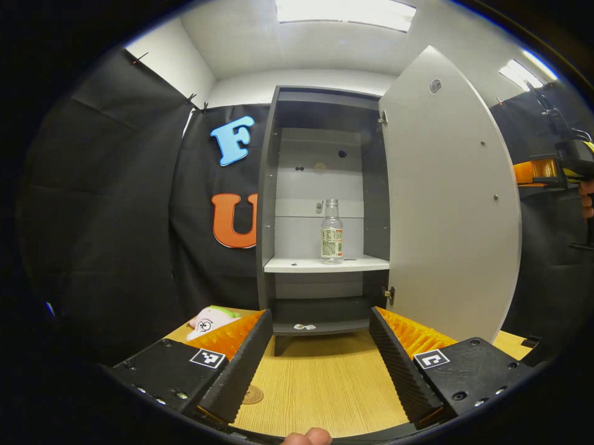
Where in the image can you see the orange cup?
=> No orange cup in view
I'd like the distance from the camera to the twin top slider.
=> Can't see any twin top slider
